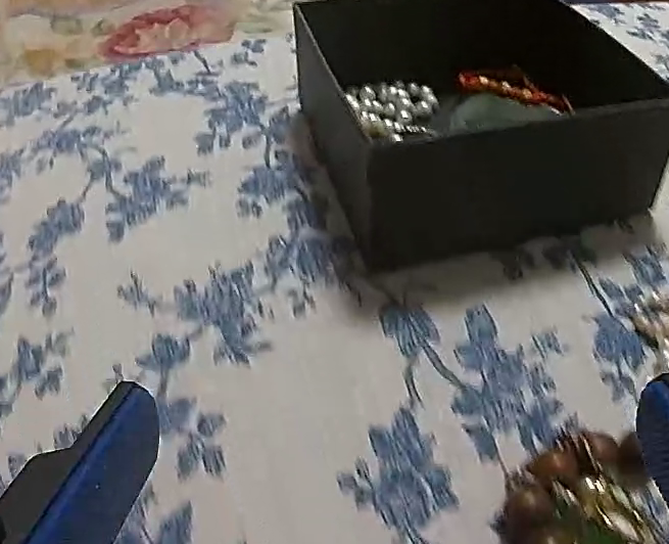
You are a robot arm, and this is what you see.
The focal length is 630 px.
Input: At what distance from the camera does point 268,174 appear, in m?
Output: 0.272 m
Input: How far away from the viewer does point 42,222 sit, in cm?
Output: 25.5 cm
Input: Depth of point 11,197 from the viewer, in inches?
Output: 10.6 in
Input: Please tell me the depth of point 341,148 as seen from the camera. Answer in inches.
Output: 8.8 in
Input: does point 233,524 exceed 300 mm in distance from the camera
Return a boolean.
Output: False
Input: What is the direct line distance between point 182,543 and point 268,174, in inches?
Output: 6.4 in
